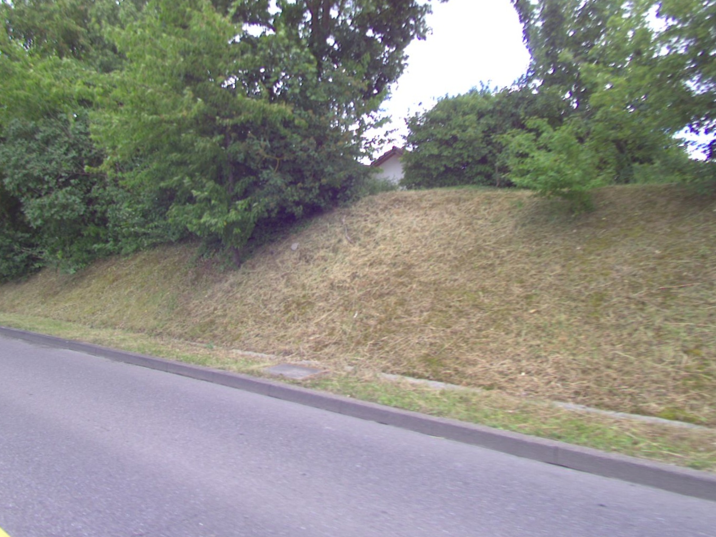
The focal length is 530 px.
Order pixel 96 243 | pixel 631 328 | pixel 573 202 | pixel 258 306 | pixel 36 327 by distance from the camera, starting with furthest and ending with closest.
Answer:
pixel 96 243 → pixel 36 327 → pixel 258 306 → pixel 573 202 → pixel 631 328

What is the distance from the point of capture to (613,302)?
6620mm

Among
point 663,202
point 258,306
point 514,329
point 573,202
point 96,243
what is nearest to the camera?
point 514,329

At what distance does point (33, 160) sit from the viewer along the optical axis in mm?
13307

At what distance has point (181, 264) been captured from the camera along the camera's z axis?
11.7m

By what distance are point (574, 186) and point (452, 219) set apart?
6.64 ft

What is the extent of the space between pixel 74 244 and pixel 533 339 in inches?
580

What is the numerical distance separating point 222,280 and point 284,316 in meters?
2.23

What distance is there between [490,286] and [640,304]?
180 centimetres

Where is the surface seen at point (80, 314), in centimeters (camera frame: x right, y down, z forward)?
(-650, 105, 1181)

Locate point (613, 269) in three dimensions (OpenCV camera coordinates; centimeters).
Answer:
(321, 1, 710)

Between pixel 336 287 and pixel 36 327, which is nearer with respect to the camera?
pixel 336 287

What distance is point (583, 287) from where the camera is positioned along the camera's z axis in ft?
23.0

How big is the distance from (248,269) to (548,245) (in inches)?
213

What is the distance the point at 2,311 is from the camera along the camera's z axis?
1429 cm

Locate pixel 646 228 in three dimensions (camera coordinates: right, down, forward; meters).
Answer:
(3.91, -0.54, 7.70)

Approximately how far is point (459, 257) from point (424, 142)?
3.80 m

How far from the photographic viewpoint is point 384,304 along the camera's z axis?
802 cm

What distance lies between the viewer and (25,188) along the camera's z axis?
44.4ft

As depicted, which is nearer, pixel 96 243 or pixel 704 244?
pixel 704 244

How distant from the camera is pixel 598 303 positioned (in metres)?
6.61

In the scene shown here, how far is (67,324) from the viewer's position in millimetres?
11031

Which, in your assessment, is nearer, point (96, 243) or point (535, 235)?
point (535, 235)
